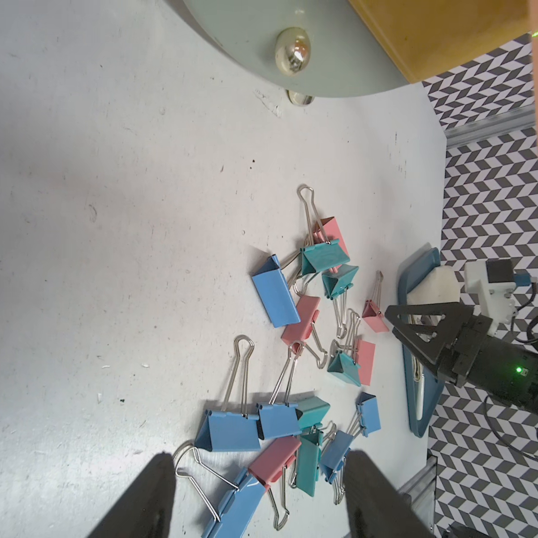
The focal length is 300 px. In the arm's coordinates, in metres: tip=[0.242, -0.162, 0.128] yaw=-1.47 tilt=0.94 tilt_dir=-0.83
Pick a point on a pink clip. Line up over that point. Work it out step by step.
Pink clip: at (278, 456)
Where the gripper would land: (102, 388)
Error right in the picture: about 0.146 m
Error up in the picture: about -0.083 m
Picture right, in the arm's axes = (cos(yaw), sin(yaw)) = (cos(-1.47), sin(-1.47)) = (0.101, -0.995)
Picture up, in the arm's axes = (-sin(yaw), cos(yaw)) = (0.995, 0.101)
Move = error right * picture right + error up * picture up = 0.146 * (0.101, -0.995) + (-0.083) * (0.995, 0.101) = (-0.068, -0.154) m
New position = tip + move = (0.242, -0.162) + (-0.068, -0.154) = (0.174, -0.316) m
Distance to move = sqrt((-0.068)^2 + (-0.154)^2) = 0.168 m
Lined up to begin with (within 0.02 m)? 0.168 >= 0.02, so no
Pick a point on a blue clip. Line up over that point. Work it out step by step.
Blue clip: at (271, 286)
Where the gripper would land: (102, 388)
Error right in the picture: about 0.128 m
Error up in the picture: about 0.055 m
Picture right, in the arm's axes = (cos(yaw), sin(yaw)) = (cos(-1.47), sin(-1.47)) = (0.101, -0.995)
Picture up, in the arm's axes = (-sin(yaw), cos(yaw)) = (0.995, 0.101)
Move = error right * picture right + error up * picture up = 0.128 * (0.101, -0.995) + 0.055 * (0.995, 0.101) = (0.068, -0.122) m
New position = tip + move = (0.242, -0.162) + (0.068, -0.122) = (0.310, -0.284) m
Distance to move = sqrt(0.068^2 + (-0.122)^2) = 0.140 m
Lined up to begin with (within 0.02 m)? 0.140 >= 0.02, so no
